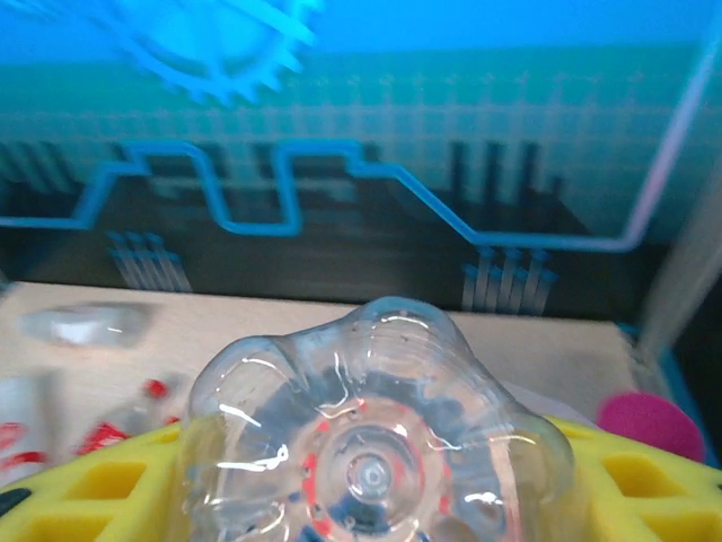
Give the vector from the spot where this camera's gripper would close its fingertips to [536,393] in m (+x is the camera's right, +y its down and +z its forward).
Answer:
(0.238, 0.128, 0.513)

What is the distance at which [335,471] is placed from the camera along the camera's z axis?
67 millimetres

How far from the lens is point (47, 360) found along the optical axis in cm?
71.6

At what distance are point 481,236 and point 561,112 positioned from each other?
0.191 m

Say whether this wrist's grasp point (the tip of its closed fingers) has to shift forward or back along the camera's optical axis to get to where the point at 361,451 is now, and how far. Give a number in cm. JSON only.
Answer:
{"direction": "back", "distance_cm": 2.5}

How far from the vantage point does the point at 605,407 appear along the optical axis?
0.419 metres

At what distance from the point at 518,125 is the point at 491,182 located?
0.078 meters

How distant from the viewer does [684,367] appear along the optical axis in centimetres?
60.7

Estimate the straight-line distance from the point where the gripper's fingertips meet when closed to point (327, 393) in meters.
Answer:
0.027

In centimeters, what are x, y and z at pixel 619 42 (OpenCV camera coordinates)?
(25.7, -23.3, 43.6)

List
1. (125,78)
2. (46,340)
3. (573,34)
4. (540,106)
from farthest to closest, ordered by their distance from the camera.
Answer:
(46,340), (125,78), (540,106), (573,34)

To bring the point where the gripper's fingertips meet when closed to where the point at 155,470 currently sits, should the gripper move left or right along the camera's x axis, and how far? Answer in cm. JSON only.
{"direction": "left", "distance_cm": 3.3}

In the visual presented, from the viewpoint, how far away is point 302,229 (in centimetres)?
66.8

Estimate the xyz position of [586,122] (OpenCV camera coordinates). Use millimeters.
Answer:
(252, -173, 494)

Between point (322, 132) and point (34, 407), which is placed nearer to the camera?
point (322, 132)

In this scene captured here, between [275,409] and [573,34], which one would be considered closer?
[275,409]

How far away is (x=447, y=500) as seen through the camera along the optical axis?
0.065 m

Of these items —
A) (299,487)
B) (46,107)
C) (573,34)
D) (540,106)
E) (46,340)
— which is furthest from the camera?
(46,340)

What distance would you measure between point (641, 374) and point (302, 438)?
27.34 inches

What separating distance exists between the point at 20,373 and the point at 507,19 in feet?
2.786

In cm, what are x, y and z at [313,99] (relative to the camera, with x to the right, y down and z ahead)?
(-6.0, -21.2, 53.3)

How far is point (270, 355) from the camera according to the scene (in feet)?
0.249

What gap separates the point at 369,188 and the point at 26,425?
55.4cm

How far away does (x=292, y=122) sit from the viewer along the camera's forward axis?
0.556 metres

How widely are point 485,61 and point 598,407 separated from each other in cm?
45.7

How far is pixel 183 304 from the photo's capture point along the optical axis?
785 millimetres

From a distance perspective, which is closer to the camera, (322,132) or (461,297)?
(322,132)
